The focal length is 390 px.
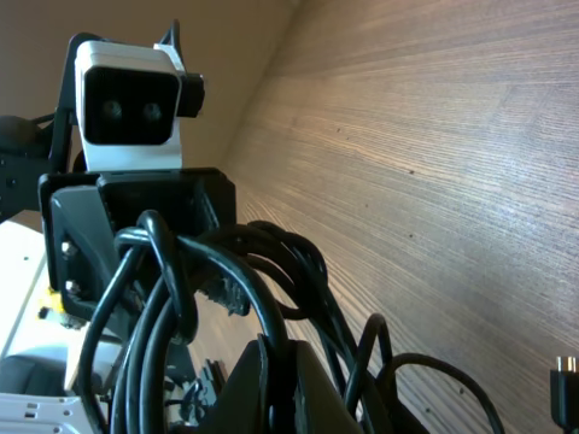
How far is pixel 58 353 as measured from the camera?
7.478ft

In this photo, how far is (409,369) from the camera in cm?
31.7

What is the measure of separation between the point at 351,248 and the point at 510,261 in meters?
0.171

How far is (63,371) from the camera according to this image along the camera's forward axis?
2.218m

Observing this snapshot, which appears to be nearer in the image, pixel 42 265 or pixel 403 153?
pixel 403 153

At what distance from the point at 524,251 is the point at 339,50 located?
45.2 centimetres

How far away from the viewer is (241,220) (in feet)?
2.256

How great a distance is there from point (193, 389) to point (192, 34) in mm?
665

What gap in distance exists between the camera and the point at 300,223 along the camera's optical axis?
0.526m

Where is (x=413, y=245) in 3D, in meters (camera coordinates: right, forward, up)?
(0.113, 0.360, -0.026)

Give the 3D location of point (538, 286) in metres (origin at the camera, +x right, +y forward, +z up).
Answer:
(0.165, 0.261, -0.046)

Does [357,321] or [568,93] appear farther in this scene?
[357,321]

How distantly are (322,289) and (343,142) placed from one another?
0.396m

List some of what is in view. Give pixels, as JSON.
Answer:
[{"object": "loose plug", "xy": [573, 386]}]

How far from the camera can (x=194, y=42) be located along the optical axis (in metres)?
0.794

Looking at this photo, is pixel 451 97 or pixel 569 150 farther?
pixel 451 97

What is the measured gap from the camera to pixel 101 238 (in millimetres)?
161

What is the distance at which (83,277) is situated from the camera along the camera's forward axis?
0.598 feet
